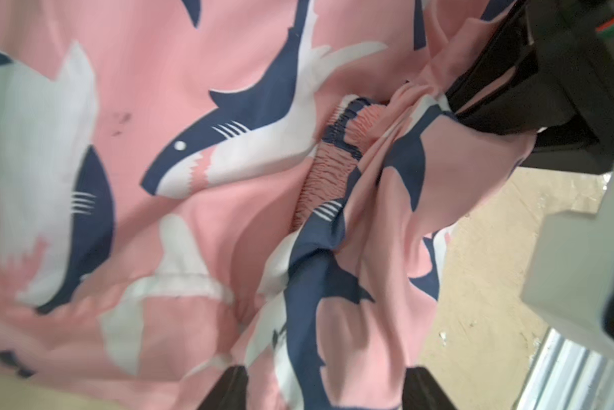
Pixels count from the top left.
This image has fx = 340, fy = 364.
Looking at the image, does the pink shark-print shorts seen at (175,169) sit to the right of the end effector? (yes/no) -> no
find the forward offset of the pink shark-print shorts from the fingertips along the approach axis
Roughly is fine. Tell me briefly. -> 84 mm along the approach axis.
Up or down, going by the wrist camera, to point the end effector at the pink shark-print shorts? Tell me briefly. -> Up.
